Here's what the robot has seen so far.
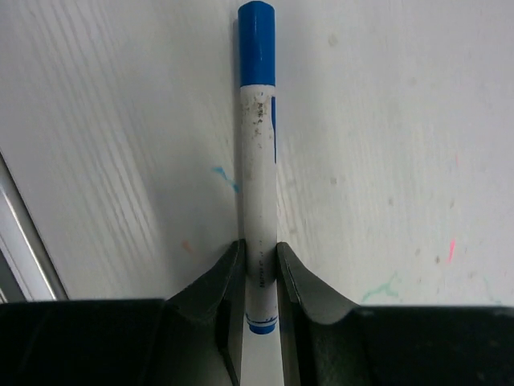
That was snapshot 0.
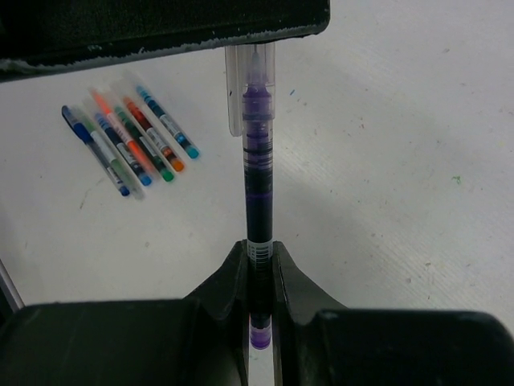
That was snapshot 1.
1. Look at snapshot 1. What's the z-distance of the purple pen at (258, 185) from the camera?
Somewhere near 107 mm.
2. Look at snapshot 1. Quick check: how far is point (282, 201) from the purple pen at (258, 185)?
Estimated: 172 mm.
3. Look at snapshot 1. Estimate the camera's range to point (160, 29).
I'd say 69 mm.
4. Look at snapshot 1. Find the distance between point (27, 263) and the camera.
About 342 mm.
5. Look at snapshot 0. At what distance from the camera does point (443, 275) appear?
Roughly 188 mm.
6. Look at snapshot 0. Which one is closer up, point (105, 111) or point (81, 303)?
Going with point (81, 303).
